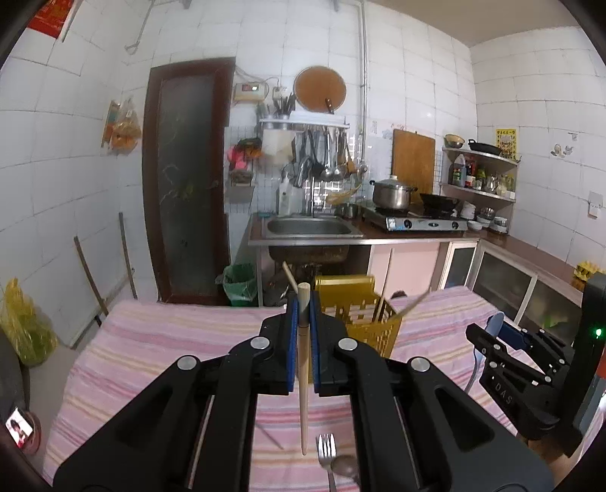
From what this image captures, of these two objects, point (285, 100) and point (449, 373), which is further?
point (285, 100)

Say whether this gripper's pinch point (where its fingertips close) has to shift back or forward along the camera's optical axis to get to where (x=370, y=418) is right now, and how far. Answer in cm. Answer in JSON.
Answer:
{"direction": "back", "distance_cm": 8.4}

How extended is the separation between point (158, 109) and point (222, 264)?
1.260 m

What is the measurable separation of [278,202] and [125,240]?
1.238 metres

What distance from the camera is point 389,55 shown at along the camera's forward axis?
4.415ft

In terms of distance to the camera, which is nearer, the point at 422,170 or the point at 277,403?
the point at 277,403

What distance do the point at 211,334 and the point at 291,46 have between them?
176.8 cm

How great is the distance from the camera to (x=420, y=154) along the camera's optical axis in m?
1.630

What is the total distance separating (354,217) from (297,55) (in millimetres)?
1250

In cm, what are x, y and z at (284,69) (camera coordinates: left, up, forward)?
(12.8, 118.1, 128.8)

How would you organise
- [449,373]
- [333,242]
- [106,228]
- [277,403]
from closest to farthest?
1. [277,403]
2. [449,373]
3. [333,242]
4. [106,228]

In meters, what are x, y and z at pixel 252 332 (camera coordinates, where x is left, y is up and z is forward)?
(0.107, -0.191, 0.458)

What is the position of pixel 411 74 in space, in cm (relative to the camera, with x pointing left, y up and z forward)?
(-90.2, 138.4, 142.4)

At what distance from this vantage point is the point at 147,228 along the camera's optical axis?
1473 millimetres

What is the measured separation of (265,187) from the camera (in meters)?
1.529

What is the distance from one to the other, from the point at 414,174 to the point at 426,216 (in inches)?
19.52

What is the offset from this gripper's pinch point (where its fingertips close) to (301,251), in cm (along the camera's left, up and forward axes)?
(0.8, -1.5, 105.0)

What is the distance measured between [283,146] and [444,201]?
1.103 metres

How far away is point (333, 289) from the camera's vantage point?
374mm

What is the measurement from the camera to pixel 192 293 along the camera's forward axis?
1.720m

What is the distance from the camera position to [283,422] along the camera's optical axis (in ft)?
0.866

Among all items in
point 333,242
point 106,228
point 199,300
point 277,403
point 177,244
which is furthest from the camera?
point 199,300

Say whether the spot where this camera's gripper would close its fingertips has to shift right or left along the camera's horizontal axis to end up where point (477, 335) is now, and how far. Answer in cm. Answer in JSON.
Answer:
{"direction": "right", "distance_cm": 16.7}

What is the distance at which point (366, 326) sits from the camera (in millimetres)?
315

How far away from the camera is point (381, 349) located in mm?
336

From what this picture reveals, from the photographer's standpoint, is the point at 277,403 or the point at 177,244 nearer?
the point at 277,403

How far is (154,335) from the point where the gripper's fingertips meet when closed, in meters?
0.439
